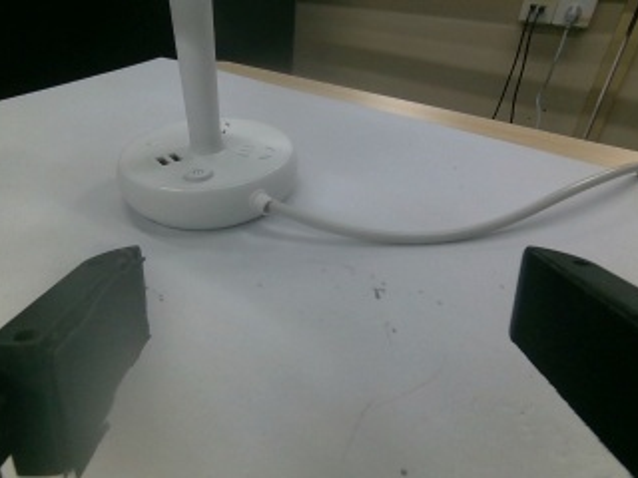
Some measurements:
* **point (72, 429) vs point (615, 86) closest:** Point (72, 429)
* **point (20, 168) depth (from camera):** 31.6 cm
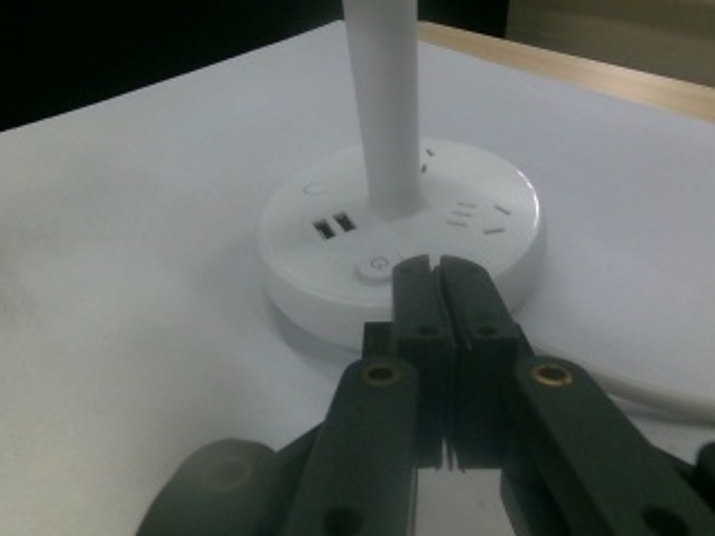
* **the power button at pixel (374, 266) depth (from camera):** 16.7 cm
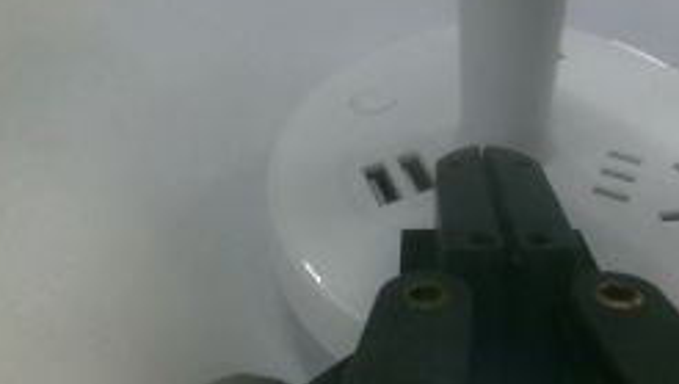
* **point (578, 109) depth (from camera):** 14.2 cm
